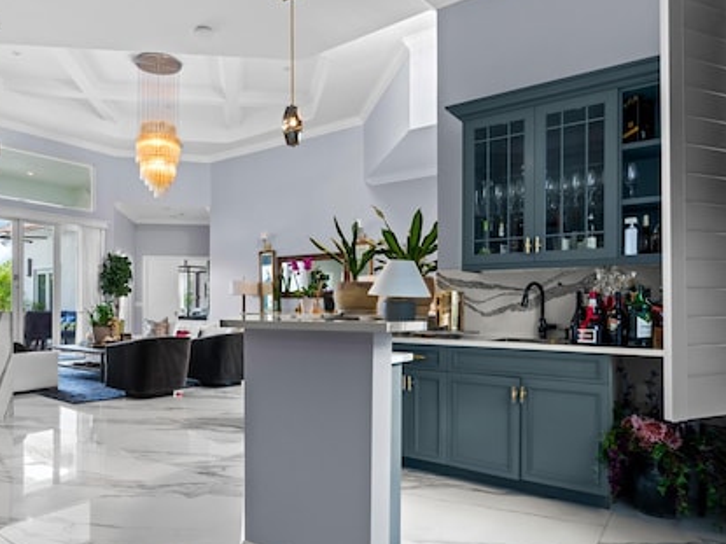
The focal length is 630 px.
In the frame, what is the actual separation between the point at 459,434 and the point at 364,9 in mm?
3075

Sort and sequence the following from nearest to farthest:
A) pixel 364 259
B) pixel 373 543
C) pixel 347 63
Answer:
pixel 373 543, pixel 364 259, pixel 347 63

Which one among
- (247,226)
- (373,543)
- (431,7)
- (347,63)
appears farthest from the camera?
(247,226)

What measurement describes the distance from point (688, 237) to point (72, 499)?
11.2ft

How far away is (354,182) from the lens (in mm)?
9059

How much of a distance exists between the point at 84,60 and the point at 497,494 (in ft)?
22.1

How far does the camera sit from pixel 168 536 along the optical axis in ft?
9.79

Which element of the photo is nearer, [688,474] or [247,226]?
[688,474]

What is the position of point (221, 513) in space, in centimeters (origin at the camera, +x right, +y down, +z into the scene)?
(-78, 132, 334)

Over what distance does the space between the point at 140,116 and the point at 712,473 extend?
8.71 metres

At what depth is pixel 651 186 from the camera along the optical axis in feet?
12.7

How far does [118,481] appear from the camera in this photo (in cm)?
387

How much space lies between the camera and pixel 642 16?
400cm

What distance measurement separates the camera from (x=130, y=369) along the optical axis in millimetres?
6929

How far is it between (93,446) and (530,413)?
330cm

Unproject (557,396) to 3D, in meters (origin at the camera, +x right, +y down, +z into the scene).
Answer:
(1.09, 0.71, 3.66)

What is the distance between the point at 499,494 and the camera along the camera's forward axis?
3791 millimetres

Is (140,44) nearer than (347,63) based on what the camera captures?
Yes

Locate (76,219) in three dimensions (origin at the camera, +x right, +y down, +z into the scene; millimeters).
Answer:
(-4624, -845, 9839)

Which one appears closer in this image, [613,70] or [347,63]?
[613,70]

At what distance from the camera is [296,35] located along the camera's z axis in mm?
5079

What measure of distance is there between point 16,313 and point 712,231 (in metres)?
9.64

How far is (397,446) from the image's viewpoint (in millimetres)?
2544
